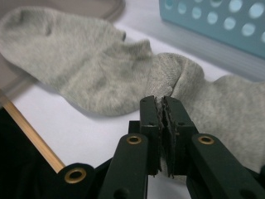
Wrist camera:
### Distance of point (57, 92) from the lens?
15.7 centimetres

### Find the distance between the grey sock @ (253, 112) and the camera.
9.5 centimetres

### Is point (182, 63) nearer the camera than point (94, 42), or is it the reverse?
point (182, 63)

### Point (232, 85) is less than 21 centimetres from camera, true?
yes

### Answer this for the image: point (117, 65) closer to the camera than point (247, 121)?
no

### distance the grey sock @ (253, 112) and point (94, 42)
13.7 centimetres

